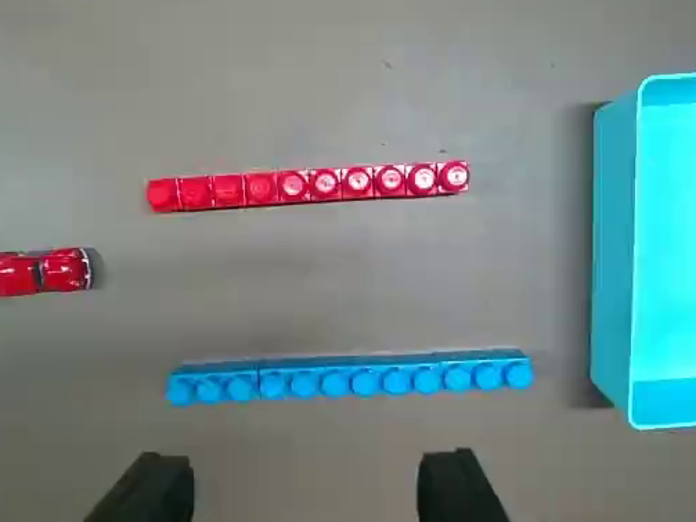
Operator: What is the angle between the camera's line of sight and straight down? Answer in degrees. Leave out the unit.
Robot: 6
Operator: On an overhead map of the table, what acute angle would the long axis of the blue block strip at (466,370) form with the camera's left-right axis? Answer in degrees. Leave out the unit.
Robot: 2
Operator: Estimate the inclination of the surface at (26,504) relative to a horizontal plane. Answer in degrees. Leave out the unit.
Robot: 0
